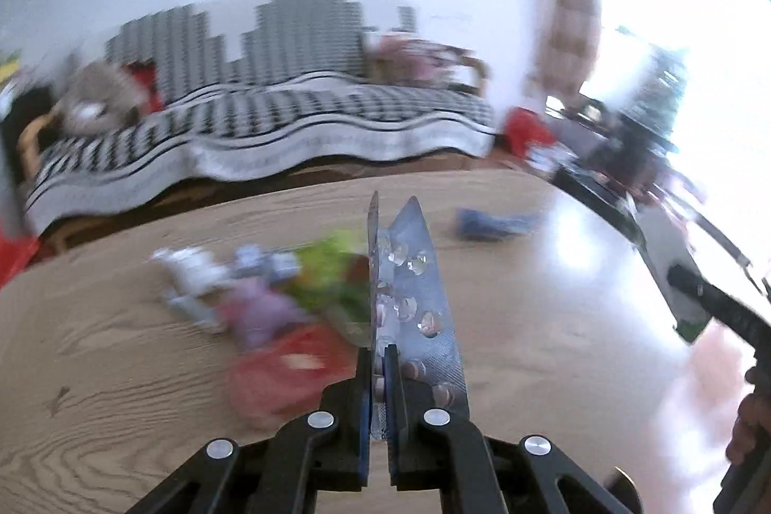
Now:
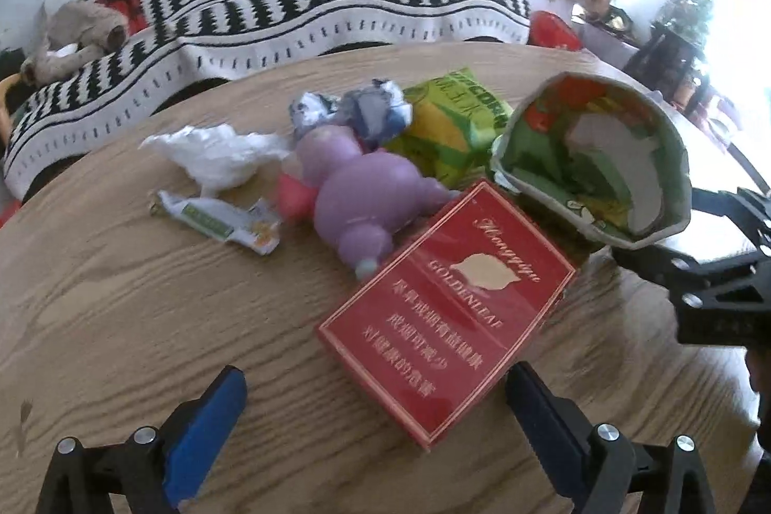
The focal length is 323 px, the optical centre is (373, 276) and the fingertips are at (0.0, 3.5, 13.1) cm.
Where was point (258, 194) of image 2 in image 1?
[218, 302]
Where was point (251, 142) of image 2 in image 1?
[216, 272]
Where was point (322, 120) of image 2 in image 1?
[257, 264]
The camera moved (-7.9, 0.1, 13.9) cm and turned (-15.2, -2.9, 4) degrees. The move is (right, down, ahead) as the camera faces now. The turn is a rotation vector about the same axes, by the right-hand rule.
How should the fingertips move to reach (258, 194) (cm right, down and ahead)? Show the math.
Match in image 1: (218, 302)
Lens distortion: too large to triangulate
Estimated depth ≈ 17.2 cm
Right of the camera ≈ -6.6 cm
Down from the camera ≈ -4.7 cm
From the fingertips = (right, down, depth) − fingertips = (-6.6, -4.7, 17.2) − (0.0, 3.5, 13.1) = (-6.6, -8.2, 4.1) cm
Between the fingers? no
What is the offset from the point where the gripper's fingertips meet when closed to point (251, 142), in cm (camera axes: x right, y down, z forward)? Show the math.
Match in image 1: (216, 272)
Lens distortion: too large to triangulate
Estimated depth ≈ 15.7 cm
Right of the camera ≈ -6.7 cm
Down from the camera ≈ -7.3 cm
From the fingertips = (right, down, depth) − fingertips = (-6.7, -7.3, 15.7) − (0.0, 3.5, 13.1) = (-6.7, -10.8, 2.6) cm
Between the fingers? no
